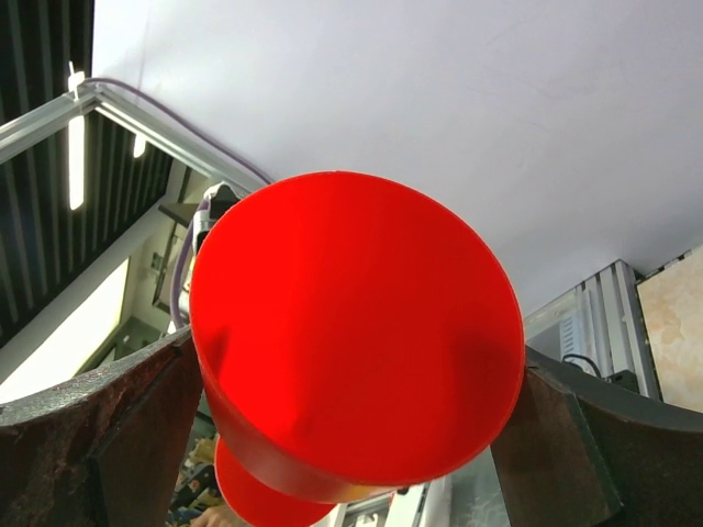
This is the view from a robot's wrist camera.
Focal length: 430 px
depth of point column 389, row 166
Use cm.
Approx. 70.2 centimetres.
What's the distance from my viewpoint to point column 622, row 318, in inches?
Approx. 24.5 inches.
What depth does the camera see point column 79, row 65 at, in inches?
Approx. 111.8 inches.
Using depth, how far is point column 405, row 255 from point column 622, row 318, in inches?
Approx. 25.0 inches.
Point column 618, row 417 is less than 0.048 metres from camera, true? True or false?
False.
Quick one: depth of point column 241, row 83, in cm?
Approx. 68.2 centimetres.
